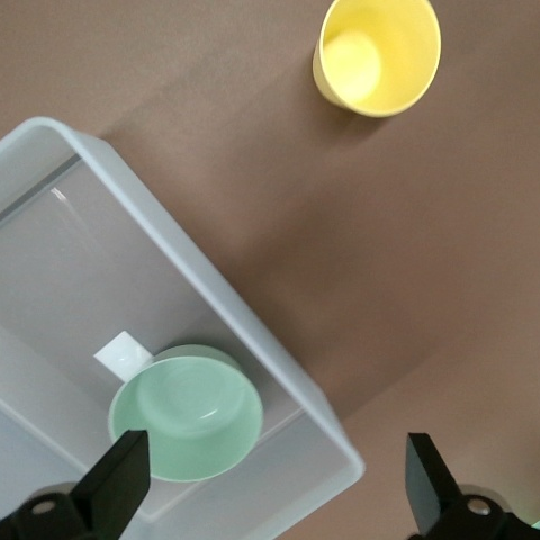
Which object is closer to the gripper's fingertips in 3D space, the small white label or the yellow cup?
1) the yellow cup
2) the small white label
2)
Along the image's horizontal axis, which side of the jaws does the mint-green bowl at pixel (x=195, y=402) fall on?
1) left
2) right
1)
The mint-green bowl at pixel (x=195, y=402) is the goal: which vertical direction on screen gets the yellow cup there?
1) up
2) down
2)
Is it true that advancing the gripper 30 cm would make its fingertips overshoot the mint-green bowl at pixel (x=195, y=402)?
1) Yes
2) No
1)
